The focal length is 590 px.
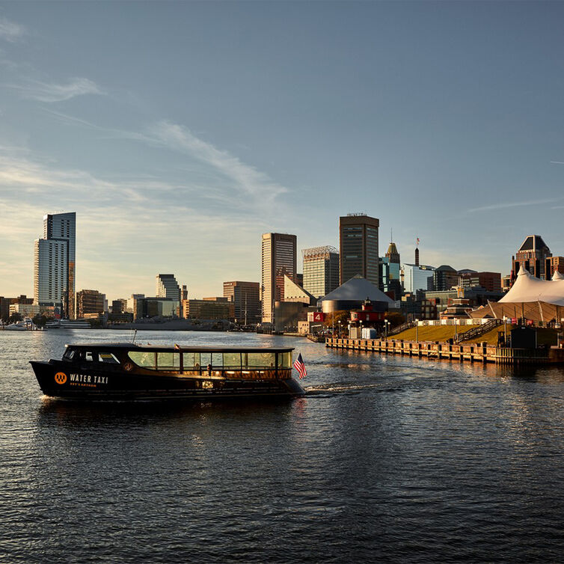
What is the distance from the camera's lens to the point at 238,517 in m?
26.0

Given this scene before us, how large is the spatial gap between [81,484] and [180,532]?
8936mm

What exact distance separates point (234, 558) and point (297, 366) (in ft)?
138

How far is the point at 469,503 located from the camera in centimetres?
2803

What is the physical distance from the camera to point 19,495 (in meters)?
29.0

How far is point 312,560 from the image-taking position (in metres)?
21.9

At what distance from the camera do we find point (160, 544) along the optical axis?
2317 cm

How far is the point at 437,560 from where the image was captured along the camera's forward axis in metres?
22.0

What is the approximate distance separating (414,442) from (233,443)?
12.4 metres

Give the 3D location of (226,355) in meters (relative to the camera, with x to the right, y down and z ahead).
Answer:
(-5.59, 7.39, 59.59)

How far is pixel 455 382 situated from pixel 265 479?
50.7m

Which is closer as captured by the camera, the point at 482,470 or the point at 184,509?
the point at 184,509

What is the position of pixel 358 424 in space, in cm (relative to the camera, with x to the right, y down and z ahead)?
(614, 1142, 4762)

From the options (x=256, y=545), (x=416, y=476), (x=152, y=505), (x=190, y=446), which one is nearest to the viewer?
(x=256, y=545)

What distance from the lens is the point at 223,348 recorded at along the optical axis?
195 ft

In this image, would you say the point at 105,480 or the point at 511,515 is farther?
the point at 105,480

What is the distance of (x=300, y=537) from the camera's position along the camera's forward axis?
23.9m

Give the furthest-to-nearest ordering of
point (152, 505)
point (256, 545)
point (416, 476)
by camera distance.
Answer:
point (416, 476) > point (152, 505) > point (256, 545)

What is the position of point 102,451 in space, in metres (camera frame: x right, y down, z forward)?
(-11.35, 10.69, 37.50)

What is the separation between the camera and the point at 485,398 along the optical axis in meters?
61.7

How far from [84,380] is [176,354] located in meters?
8.75

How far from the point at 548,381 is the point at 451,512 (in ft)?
187
